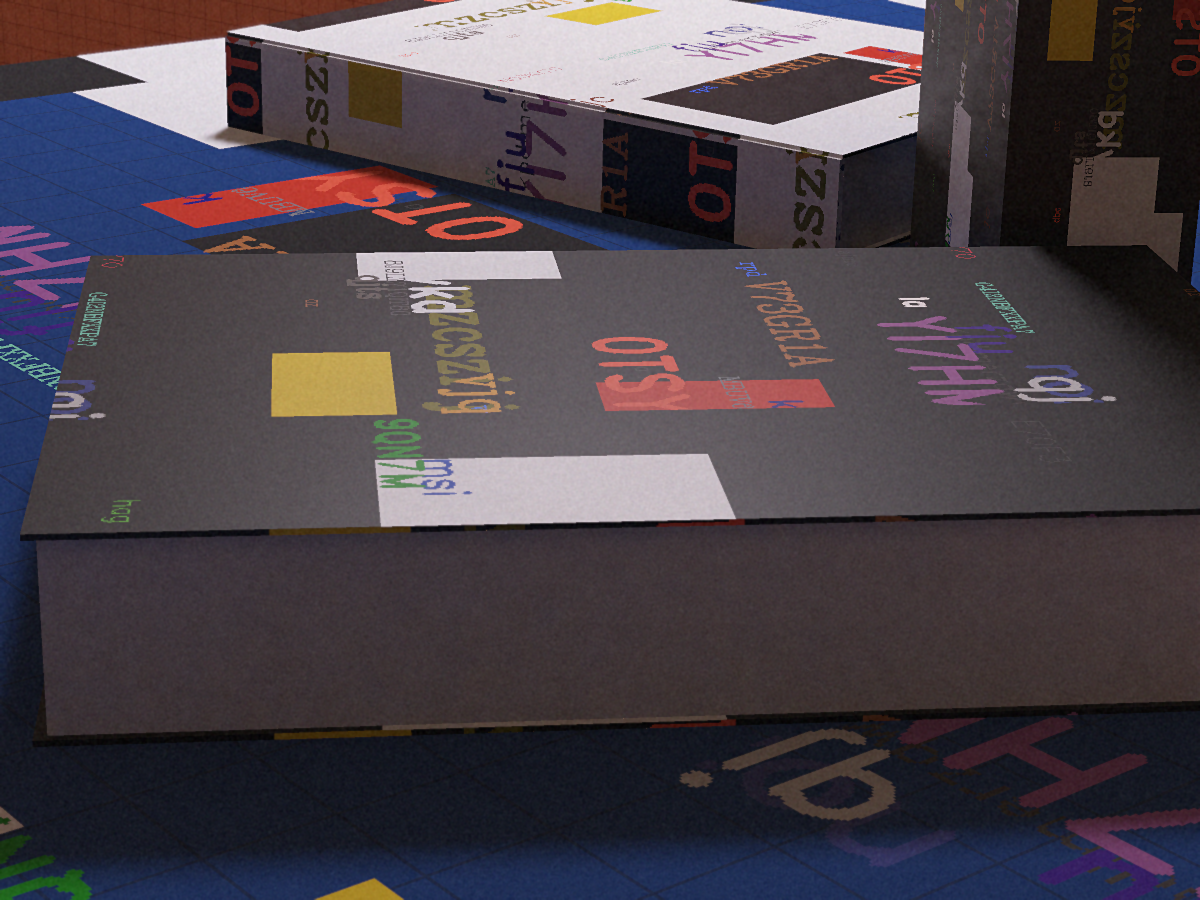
The distance from the camera to the book at (611,108) is 64 cm.
The camera depth at the surface at (829,352) is 44 cm.
Of the two, the surface at (776,31) and the surface at (976,623), the farther is the surface at (776,31).
Along the camera's viewing axis, the surface at (38,402) is 51 cm out.
In this image, the depth of the surface at (1036,721) is roughly 39 cm.
